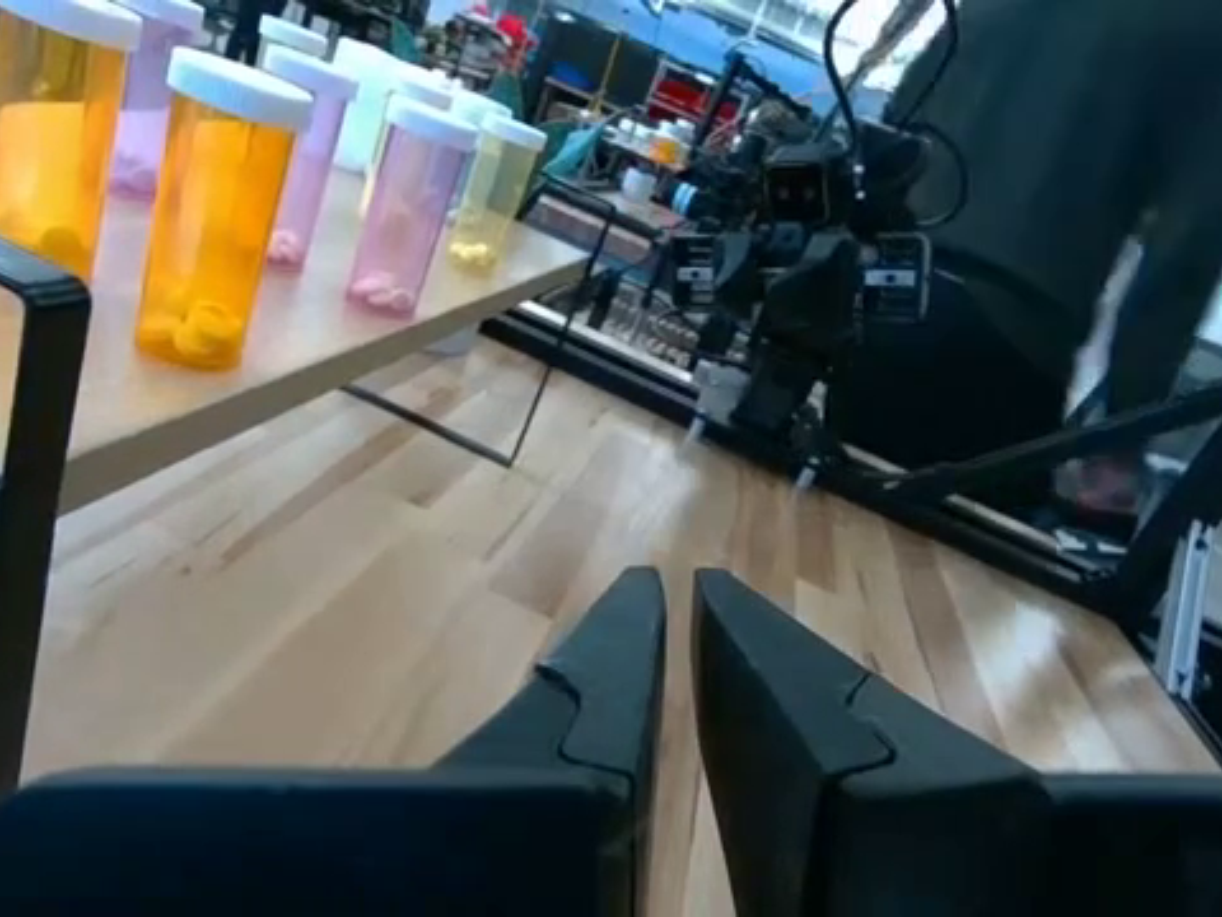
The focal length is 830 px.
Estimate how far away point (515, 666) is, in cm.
36.7
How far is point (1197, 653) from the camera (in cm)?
72.5
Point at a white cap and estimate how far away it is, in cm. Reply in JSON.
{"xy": [232, 87], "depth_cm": 15.3}
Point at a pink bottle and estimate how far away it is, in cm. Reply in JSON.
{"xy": [431, 141], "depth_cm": 24.0}
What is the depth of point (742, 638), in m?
0.082
